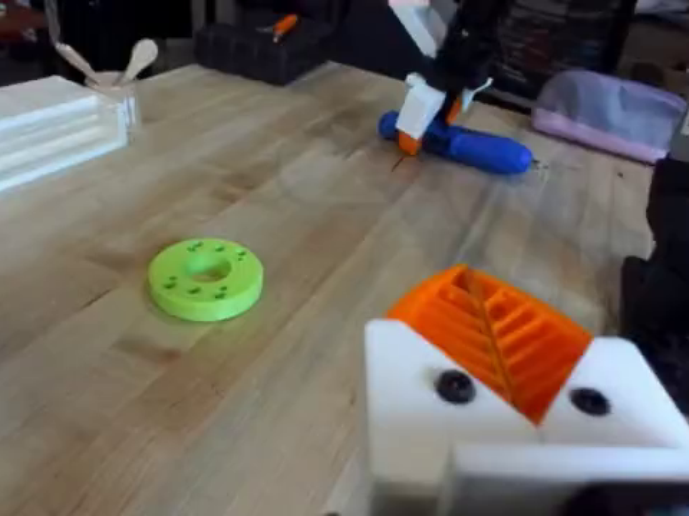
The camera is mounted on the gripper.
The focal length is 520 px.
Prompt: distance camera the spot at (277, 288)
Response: 17.8 inches.

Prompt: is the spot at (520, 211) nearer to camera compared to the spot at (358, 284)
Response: No.

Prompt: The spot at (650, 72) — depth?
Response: 68.8 inches.

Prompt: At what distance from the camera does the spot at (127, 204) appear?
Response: 20.7 inches.

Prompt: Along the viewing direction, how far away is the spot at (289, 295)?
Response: 17.6 inches.

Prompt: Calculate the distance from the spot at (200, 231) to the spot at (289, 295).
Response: 4.9 inches.

